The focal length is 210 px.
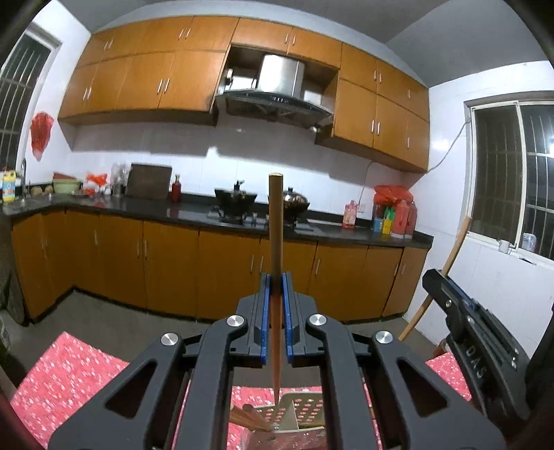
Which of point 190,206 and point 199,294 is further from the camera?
point 190,206

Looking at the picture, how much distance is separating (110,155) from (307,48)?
1.987m

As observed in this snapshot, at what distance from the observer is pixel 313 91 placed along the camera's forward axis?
1725 millimetres

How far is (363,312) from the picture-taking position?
1.595 m

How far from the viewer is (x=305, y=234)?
135.6cm

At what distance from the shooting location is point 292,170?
72.22 inches

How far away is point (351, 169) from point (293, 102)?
3.066 feet

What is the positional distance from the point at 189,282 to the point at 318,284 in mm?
878

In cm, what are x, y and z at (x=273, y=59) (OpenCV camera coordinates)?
(-2.1, -130.3, 131.7)

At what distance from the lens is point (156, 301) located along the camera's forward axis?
1.260 meters

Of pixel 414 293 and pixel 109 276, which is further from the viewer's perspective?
pixel 414 293

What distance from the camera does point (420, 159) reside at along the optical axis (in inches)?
65.23

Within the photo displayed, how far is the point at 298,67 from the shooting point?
1.369 meters

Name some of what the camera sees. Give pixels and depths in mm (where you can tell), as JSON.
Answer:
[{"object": "red flower-patterned tablecloth", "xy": [69, 374]}, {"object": "long brown wooden chopstick", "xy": [276, 242], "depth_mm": 107}, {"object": "perforated pale metal utensil holder", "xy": [304, 410]}]

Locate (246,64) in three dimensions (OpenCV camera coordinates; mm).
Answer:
(-268, -1418, 1489)

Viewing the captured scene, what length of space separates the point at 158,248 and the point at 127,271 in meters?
0.324

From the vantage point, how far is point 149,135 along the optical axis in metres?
1.541

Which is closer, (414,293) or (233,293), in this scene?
(233,293)
